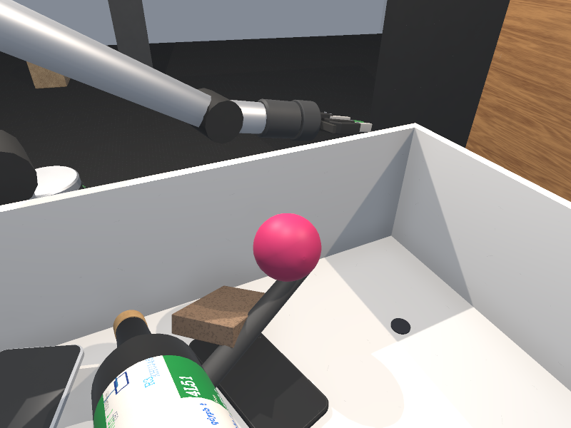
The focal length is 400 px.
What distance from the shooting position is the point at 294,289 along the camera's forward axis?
0.40 meters

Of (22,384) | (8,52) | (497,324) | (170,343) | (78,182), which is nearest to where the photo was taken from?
(170,343)

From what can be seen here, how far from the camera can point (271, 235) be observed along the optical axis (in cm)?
36.2

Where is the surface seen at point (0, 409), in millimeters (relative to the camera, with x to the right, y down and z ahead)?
(-213, 146, 298)

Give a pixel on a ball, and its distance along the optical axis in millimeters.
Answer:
(287,247), 356 millimeters

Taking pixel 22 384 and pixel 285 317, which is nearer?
pixel 22 384

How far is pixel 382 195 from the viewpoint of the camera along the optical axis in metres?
0.52

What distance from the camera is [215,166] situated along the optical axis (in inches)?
15.42

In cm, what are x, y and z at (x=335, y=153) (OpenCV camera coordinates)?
(5.7, -6.8, 45.0)

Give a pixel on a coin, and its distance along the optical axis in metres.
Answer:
(400,326), 0.441 metres

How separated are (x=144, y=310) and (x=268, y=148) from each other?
6.033 ft

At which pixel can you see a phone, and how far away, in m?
(268, 387), 0.371 m

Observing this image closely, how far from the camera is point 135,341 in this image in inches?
11.03

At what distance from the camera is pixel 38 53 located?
35.1 cm

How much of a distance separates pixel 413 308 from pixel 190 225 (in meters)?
0.27

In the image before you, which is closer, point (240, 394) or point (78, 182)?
point (240, 394)

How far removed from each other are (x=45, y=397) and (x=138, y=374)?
126 millimetres

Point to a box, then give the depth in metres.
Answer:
[216,316], 0.372 metres

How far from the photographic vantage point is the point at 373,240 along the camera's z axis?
1.857ft

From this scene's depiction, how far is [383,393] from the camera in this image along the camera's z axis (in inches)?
14.86

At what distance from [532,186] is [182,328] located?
35.3cm
